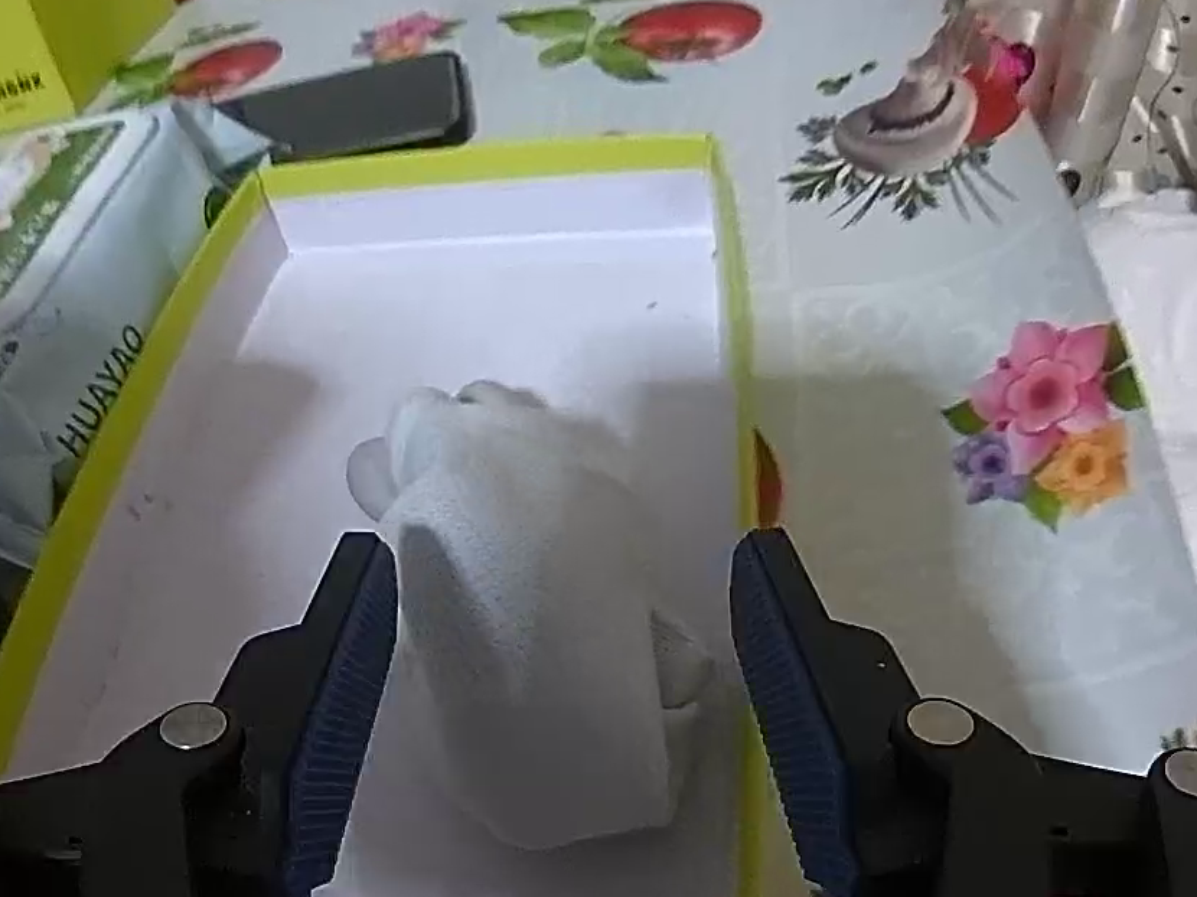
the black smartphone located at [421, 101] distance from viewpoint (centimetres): 35.0
